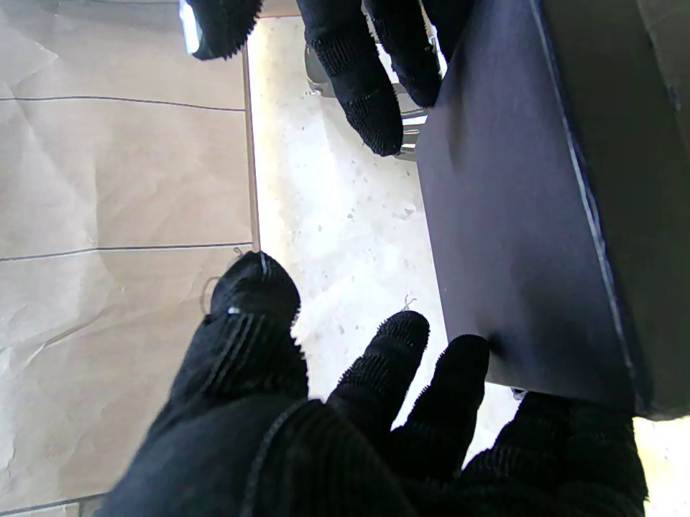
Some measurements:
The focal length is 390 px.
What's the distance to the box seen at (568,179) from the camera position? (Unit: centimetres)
Depth: 9.7 centimetres.

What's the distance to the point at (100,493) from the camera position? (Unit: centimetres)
Depth: 33.5 centimetres.

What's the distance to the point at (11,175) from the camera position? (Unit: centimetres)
Depth: 47.6 centimetres.

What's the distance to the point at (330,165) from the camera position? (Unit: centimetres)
Depth: 57.6 centimetres.

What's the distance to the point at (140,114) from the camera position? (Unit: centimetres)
Depth: 55.3 centimetres.

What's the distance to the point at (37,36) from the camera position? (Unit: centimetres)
Depth: 60.0 centimetres.

